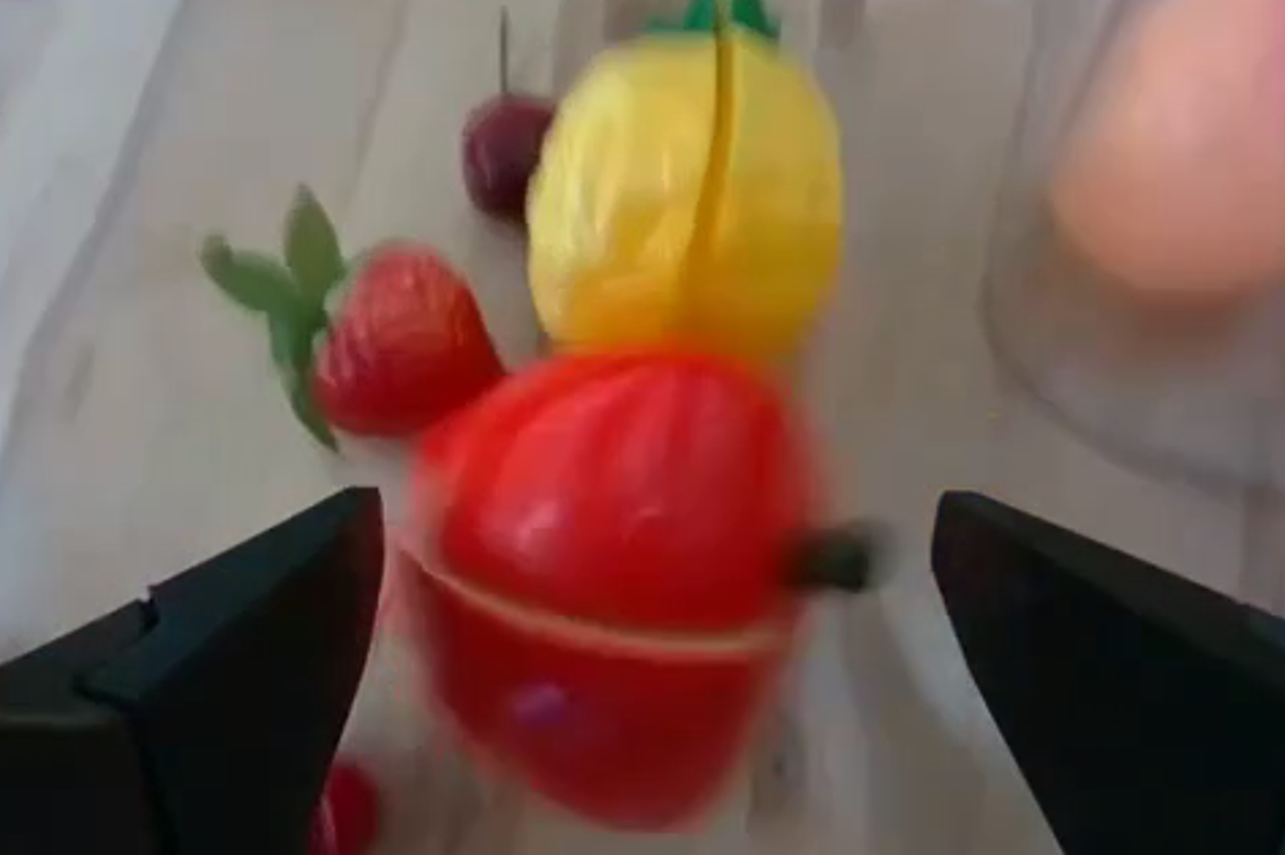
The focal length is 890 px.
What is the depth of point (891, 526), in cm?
14.0
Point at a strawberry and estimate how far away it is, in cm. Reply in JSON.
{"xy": [385, 352], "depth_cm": 13.4}
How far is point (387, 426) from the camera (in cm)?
14.0
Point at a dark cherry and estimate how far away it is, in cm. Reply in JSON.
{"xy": [505, 132], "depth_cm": 15.7}
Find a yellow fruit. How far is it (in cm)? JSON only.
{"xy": [687, 186], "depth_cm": 12.1}
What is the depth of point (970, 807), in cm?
12.4
